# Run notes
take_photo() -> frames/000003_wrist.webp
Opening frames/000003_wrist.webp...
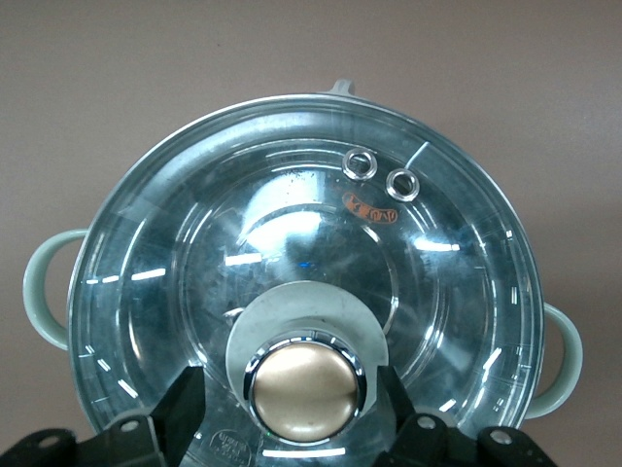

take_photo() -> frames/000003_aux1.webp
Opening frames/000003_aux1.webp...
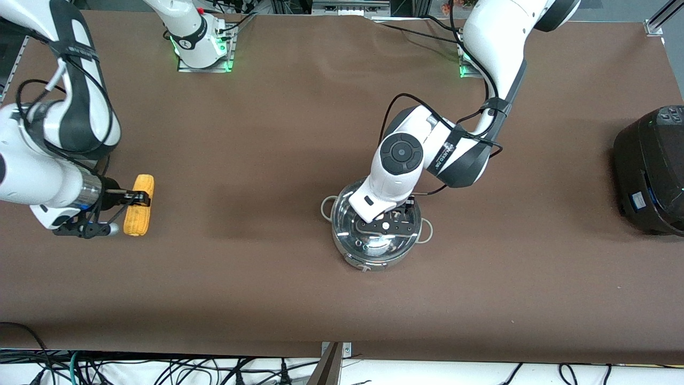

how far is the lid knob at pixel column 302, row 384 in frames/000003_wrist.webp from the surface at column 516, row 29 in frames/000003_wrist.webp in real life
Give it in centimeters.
~33 cm.

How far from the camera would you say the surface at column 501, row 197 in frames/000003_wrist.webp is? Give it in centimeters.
~19 cm.

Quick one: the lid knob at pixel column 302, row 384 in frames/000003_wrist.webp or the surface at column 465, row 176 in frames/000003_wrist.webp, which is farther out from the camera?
The surface at column 465, row 176 in frames/000003_wrist.webp.

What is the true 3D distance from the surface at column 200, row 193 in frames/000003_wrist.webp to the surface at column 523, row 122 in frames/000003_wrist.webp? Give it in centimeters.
~27 cm.

